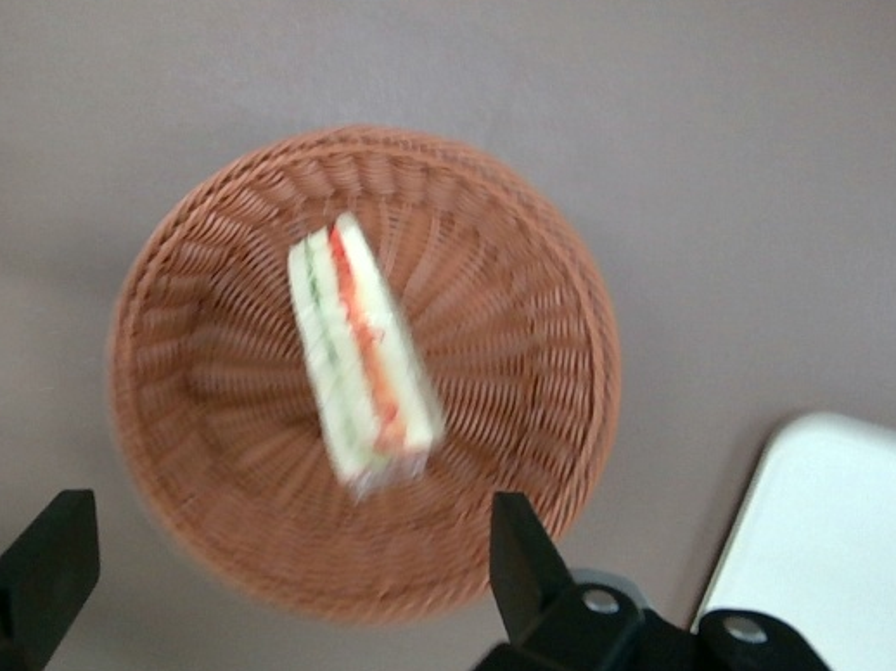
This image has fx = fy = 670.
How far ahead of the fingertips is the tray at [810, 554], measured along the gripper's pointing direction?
25.6 cm
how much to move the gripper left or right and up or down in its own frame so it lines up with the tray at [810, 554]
right by 32.3 cm and down by 17.1 cm
